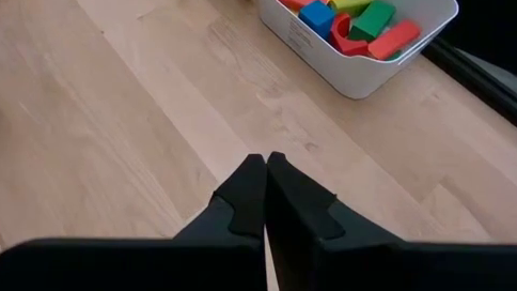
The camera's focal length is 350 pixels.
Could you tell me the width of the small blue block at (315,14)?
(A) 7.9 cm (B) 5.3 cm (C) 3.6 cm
(C)
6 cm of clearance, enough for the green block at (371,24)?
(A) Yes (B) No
(A)
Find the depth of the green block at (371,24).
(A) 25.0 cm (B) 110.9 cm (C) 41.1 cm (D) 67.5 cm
(C)
